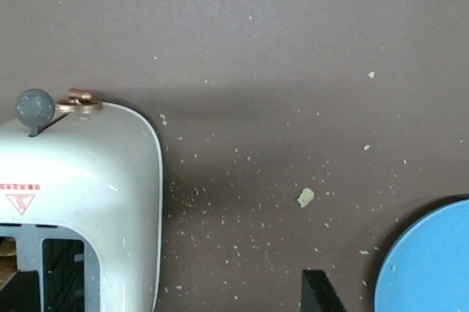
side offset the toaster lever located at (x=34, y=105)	90 millimeters to the left
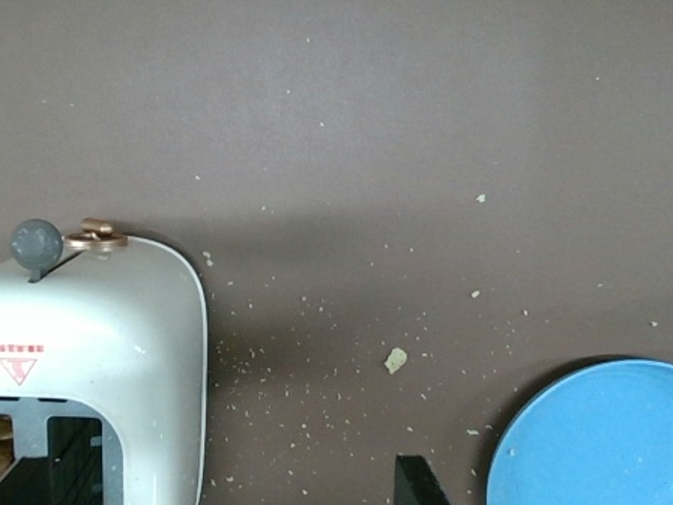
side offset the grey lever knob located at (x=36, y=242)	93 millimeters to the left
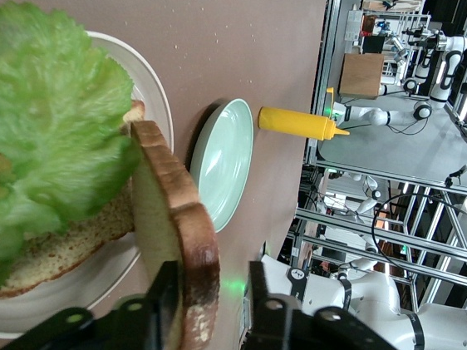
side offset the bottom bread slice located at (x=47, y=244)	111 millimeters to the left
